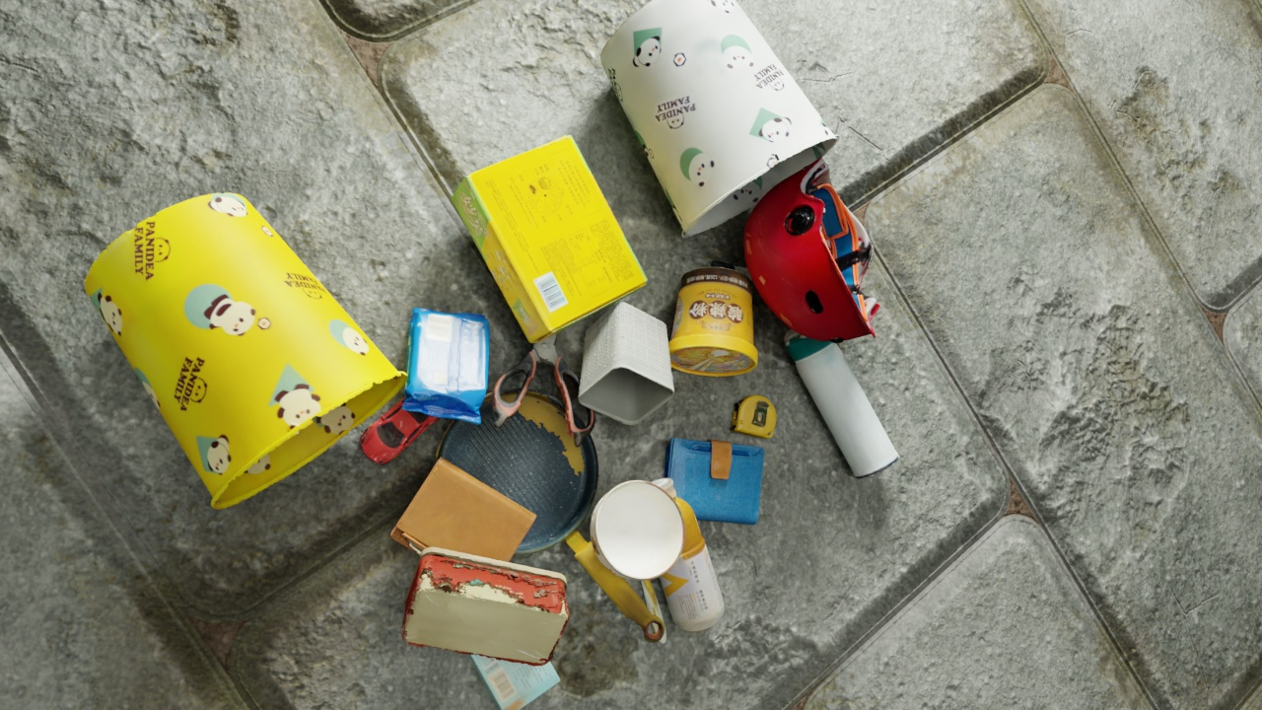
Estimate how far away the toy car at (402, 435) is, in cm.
106.3
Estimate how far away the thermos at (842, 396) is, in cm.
123.7
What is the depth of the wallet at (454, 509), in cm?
102.5
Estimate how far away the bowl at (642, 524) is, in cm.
105.2
